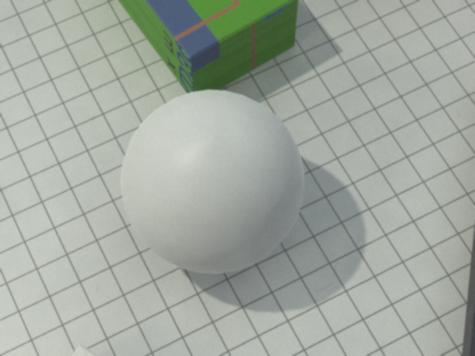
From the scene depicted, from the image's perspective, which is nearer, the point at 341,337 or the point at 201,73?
the point at 341,337

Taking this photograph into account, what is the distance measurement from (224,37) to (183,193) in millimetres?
83

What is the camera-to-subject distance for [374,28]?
421 mm

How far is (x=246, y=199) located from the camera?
0.323 m

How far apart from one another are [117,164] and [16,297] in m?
0.067

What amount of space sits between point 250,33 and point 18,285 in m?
0.134

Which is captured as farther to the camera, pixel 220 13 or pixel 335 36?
pixel 335 36

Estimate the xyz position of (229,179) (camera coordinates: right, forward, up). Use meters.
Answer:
(-0.003, 0.321, -0.001)

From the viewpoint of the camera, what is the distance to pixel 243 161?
1.060 feet

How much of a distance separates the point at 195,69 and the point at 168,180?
0.074 metres

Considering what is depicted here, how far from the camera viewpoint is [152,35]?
40.7cm

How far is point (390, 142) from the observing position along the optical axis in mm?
398

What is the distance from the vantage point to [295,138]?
39.9 centimetres

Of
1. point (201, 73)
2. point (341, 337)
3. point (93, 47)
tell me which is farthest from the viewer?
point (93, 47)

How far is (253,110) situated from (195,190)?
3.7 centimetres

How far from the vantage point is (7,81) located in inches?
16.21

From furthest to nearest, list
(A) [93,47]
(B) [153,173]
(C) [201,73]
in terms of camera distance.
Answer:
1. (A) [93,47]
2. (C) [201,73]
3. (B) [153,173]

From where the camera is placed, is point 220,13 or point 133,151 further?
point 220,13

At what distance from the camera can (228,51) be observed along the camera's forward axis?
0.387 metres

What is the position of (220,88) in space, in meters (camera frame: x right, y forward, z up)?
(-0.007, 0.409, 0.038)

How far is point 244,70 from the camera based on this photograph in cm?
40.8

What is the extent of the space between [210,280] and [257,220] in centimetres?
5.5

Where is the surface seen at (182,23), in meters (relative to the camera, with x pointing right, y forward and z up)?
(-0.022, 0.380, 0.061)
